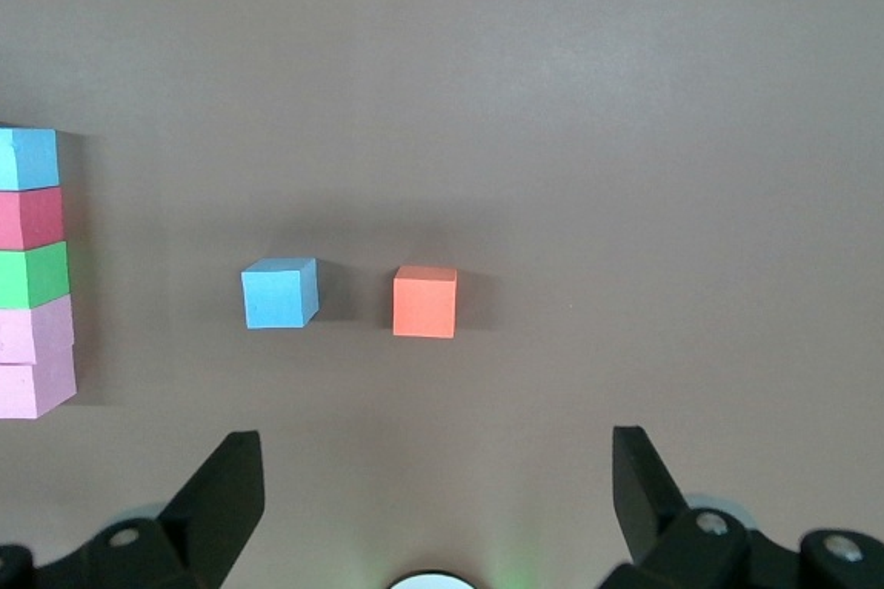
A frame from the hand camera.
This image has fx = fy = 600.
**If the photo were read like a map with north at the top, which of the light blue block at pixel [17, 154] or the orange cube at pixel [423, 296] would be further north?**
The light blue block.

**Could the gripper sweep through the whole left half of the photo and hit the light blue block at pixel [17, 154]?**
Yes.

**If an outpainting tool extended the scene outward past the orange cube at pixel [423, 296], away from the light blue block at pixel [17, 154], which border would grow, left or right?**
Right.

